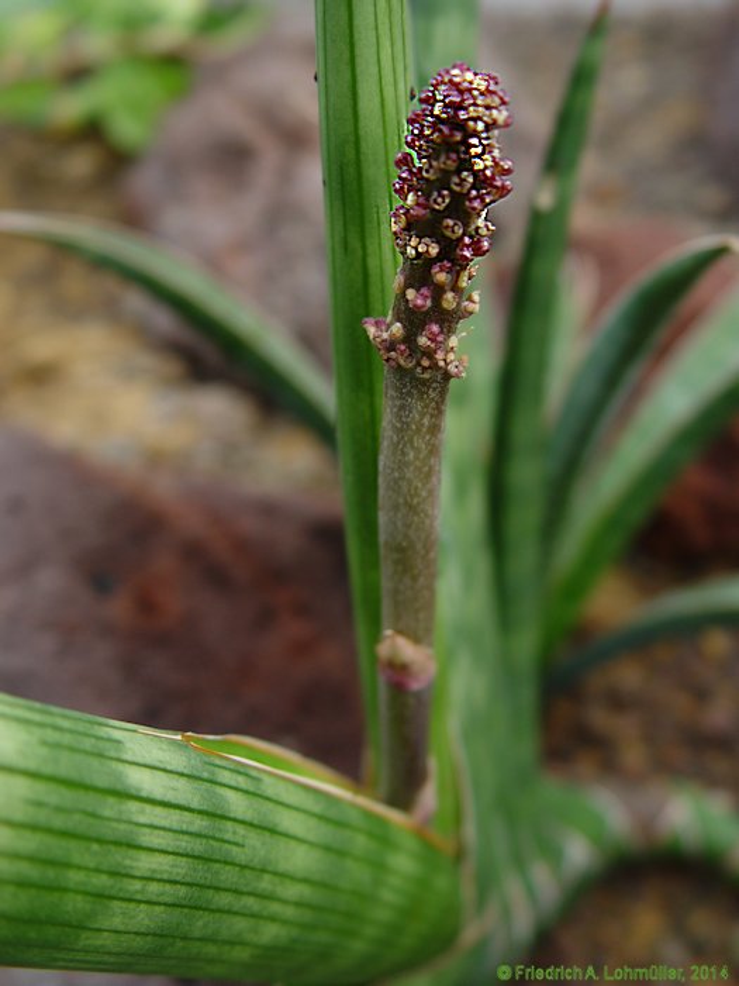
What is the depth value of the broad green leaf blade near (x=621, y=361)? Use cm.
Looks like 37.2 cm.
